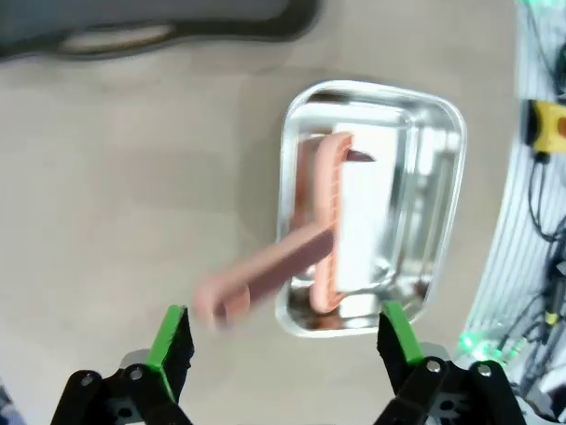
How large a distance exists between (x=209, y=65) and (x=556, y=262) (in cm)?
73.9

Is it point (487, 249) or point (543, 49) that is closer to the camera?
point (487, 249)

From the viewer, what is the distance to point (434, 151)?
0.242m

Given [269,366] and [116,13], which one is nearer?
[116,13]

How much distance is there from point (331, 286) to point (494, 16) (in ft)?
0.968

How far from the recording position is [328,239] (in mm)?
217

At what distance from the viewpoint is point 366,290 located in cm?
29.6

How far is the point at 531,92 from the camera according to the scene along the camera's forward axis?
42.7 centimetres

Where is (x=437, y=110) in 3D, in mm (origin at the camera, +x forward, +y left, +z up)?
(214, -109, 72)

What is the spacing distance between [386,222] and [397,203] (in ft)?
0.065

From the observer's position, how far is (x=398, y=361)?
105mm

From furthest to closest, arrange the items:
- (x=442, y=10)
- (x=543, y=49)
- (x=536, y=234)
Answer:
(x=536, y=234), (x=543, y=49), (x=442, y=10)

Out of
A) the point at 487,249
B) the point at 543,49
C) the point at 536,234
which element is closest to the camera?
the point at 487,249

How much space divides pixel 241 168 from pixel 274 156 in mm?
26

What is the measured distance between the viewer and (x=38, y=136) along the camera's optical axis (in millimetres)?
216

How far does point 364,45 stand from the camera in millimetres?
237

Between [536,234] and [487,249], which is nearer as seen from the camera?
[487,249]

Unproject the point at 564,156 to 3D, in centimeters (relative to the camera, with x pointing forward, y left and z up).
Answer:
(47.7, -53.5, 10.9)

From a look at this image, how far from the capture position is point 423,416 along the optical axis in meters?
0.070

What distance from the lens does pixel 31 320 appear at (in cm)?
26.7

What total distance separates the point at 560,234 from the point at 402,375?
0.686 m

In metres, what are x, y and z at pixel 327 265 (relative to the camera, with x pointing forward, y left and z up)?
(0.234, -0.031, -0.037)

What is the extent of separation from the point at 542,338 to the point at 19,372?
1.006 m
